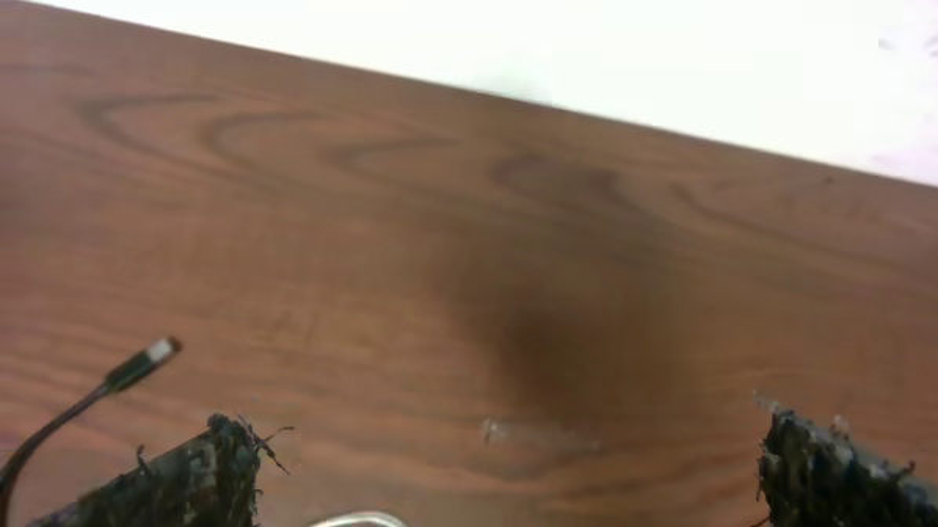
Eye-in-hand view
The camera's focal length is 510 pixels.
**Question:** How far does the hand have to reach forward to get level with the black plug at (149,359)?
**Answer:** 203 mm

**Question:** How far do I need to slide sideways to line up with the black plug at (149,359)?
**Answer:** 227 mm left

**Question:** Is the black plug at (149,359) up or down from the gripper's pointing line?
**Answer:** down

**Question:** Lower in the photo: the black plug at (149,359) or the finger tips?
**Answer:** the finger tips

